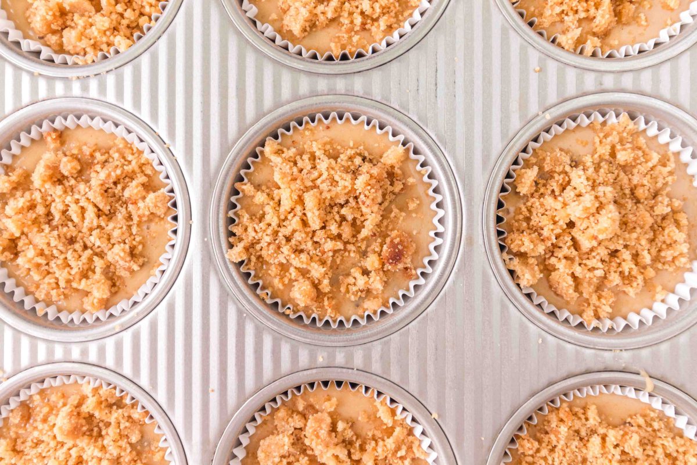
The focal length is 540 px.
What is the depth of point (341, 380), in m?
0.17
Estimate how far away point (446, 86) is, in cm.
16.4
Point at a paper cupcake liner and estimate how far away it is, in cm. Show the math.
Position in the image: (419, 272)
Edge pixels: (345, 327), (358, 118)
Apparent span = √((358 - 345)² + (327 - 118)²) = 209 px
Physical span ≈ 6.5 cm
Distance from the camera = focal length × physical span / apparent span = 540 × 6.5 / 209 = 16.8 cm
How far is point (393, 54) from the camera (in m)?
0.16
